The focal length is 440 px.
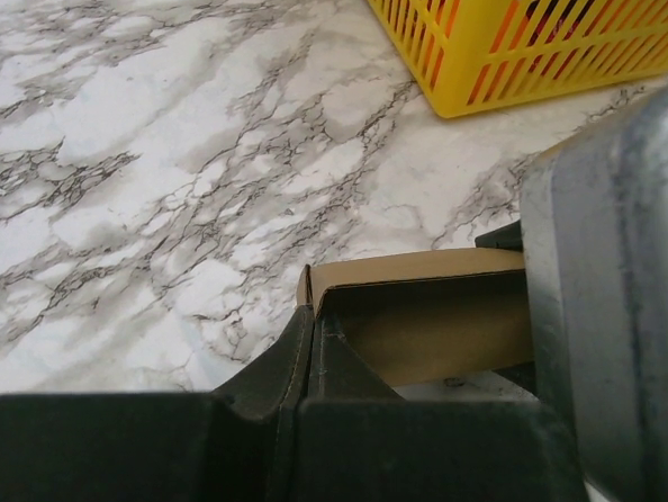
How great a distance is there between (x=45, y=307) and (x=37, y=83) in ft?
0.64

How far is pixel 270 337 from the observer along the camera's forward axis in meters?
0.26

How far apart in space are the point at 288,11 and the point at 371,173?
0.20 meters

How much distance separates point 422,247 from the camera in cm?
29.9

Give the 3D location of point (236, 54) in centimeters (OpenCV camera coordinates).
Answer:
(-8.3, -16.7, 37.8)

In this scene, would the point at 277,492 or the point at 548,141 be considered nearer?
the point at 277,492

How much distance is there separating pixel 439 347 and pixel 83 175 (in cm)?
27.0

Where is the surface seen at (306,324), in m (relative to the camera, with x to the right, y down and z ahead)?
(-0.008, 0.021, 0.125)

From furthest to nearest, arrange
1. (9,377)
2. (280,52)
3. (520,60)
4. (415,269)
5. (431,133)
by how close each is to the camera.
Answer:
(280,52) > (431,133) > (520,60) > (9,377) > (415,269)

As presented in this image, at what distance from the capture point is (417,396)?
24.9cm

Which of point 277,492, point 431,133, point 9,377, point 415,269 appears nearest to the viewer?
point 277,492

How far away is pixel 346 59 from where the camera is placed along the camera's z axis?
0.39 metres

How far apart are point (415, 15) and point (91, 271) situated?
0.29 m

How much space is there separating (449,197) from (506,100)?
100mm

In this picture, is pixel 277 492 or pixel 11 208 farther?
pixel 11 208

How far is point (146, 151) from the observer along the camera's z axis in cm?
32.0

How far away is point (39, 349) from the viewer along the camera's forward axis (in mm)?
246

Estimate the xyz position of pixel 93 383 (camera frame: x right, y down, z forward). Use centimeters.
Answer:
(-13.2, 7.3, 23.9)

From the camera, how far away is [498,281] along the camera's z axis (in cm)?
18.2

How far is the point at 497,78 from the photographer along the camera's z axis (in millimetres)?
320

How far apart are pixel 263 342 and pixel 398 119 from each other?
207mm

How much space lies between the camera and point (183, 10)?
401 millimetres

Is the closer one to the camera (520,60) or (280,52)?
(520,60)
